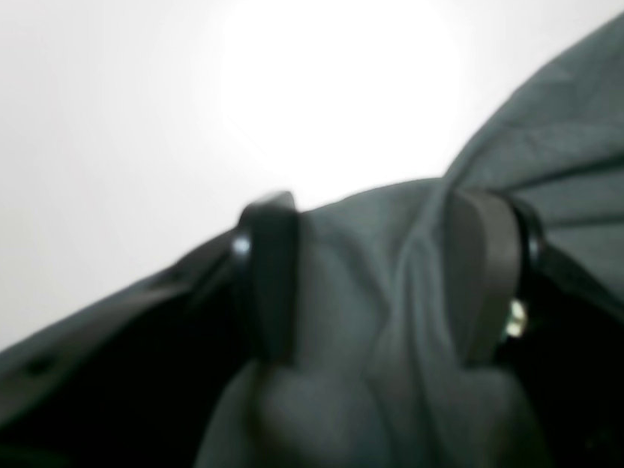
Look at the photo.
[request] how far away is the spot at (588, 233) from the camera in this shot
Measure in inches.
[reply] 4 in.
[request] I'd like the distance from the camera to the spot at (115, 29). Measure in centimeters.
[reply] 13 cm.
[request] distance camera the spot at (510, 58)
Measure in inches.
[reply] 4 in.
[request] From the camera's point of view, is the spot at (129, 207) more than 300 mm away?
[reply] No.
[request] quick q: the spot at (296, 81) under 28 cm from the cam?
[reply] Yes.
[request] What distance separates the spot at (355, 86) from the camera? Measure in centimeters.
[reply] 12 cm.
